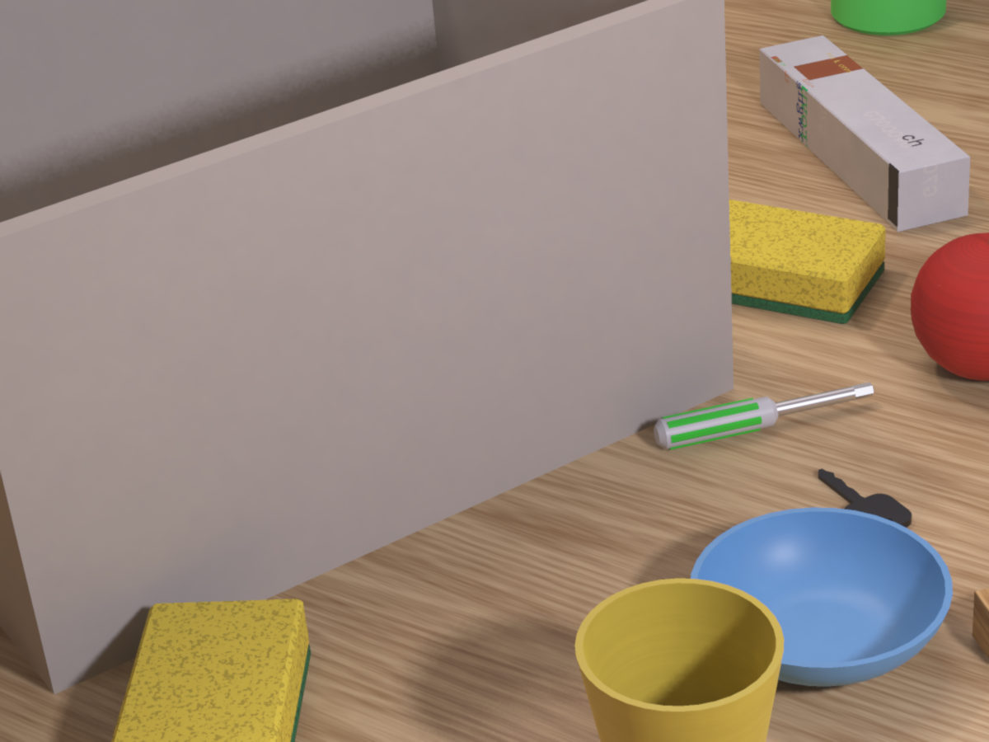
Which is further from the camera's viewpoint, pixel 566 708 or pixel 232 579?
pixel 232 579

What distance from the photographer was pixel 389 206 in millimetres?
947

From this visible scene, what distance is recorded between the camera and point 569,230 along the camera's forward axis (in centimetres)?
101.1

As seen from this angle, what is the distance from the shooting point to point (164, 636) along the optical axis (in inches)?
36.72

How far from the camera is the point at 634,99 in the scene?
100.1cm

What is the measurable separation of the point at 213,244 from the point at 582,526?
23.8cm

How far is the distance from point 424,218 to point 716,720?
27.5 centimetres

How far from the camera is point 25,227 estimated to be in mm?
853

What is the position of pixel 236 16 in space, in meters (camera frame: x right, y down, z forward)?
(-0.137, -0.188, 1.154)

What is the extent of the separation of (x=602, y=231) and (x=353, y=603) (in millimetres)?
209

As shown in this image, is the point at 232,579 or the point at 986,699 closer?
the point at 986,699

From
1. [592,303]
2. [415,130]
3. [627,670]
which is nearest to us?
[627,670]

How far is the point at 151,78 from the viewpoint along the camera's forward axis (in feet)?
3.742

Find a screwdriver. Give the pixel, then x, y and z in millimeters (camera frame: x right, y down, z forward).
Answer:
(743, 416), at (123, 23, 1074)

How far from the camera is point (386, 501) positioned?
101.7 cm

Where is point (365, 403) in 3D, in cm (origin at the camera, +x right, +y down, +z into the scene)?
(-5.8, 1.5, 98.5)

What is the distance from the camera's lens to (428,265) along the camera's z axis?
97.3 centimetres

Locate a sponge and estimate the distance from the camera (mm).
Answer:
(803,261), 1166 mm

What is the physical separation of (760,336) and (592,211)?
7.23 inches
